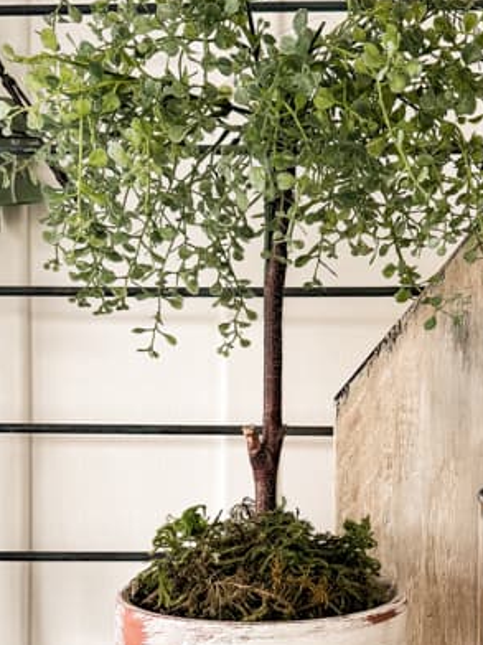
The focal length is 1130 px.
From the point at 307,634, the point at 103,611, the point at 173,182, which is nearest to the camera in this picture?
the point at 307,634

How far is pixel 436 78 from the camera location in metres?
0.66

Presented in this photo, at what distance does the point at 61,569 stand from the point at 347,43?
500mm

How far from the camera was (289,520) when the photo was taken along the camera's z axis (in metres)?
0.69

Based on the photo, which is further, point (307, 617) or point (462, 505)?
point (462, 505)

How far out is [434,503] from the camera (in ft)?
2.60

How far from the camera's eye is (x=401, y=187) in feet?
2.23

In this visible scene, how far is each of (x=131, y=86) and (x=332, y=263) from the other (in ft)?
0.91

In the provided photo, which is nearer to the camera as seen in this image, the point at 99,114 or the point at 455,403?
the point at 99,114

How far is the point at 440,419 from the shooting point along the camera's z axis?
80 centimetres

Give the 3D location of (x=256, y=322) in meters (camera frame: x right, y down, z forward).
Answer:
(0.01, 0.00, 0.90)

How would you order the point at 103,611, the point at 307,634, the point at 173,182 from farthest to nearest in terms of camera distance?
the point at 103,611 > the point at 173,182 > the point at 307,634

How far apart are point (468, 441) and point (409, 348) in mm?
79

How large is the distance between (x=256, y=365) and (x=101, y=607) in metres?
0.24

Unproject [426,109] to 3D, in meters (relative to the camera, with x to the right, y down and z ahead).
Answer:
(0.11, -0.12, 0.66)

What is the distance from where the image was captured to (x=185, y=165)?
2.94 ft

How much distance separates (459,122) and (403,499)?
270 mm

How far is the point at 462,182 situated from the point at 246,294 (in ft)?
0.53

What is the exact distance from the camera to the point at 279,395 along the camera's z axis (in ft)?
2.36

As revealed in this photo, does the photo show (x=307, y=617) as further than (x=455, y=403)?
No

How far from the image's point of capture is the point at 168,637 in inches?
24.4

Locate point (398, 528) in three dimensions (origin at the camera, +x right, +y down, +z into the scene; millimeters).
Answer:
(112, 147, 793)

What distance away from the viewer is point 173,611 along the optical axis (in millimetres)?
643
